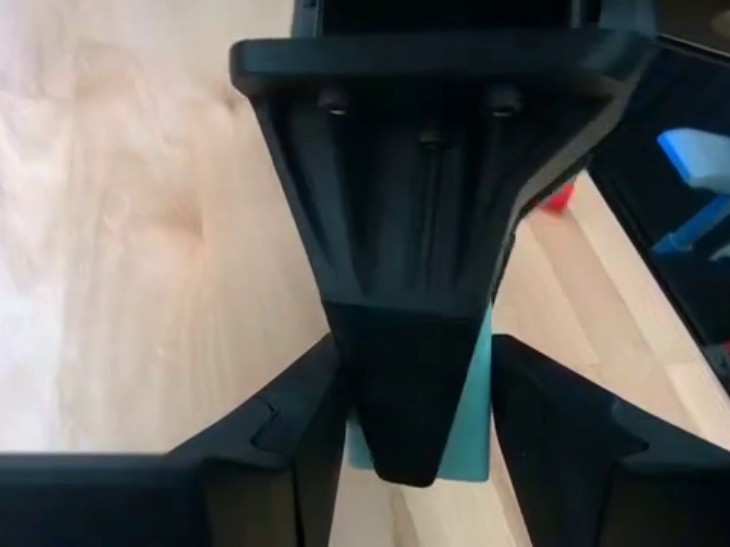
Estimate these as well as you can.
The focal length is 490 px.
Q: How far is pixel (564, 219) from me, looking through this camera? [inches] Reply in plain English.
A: The depth of pixel (564, 219) is 12.2 inches.
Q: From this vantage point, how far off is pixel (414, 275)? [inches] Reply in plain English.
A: Along the camera's viewing axis, pixel (414, 275) is 3.2 inches out.
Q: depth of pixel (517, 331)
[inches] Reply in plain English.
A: In camera coordinates, pixel (517, 331) has a depth of 9.3 inches.
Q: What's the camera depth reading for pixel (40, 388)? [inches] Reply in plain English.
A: The camera sees pixel (40, 388) at a depth of 5.7 inches.
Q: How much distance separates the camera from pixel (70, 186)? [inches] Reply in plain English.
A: Measured from the camera, pixel (70, 186) is 7.3 inches away.
